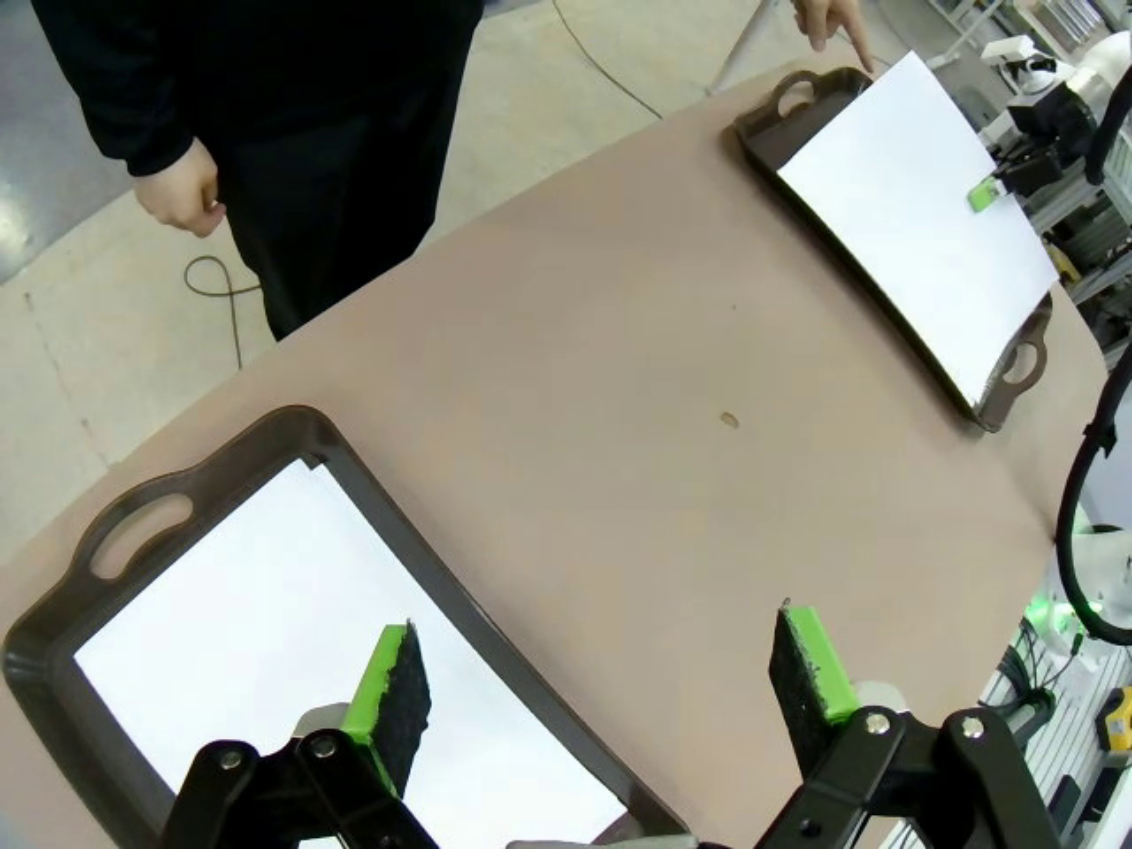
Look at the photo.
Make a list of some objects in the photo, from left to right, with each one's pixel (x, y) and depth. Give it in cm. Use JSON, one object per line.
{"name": "dark brown tray", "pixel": [41, 671], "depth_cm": 29.0}
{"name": "white paper sheet", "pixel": [278, 614], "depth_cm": 35.1}
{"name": "dark brown tray", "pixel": [803, 103], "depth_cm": 60.5}
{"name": "white paper sheet", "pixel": [892, 174], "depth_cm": 51.3}

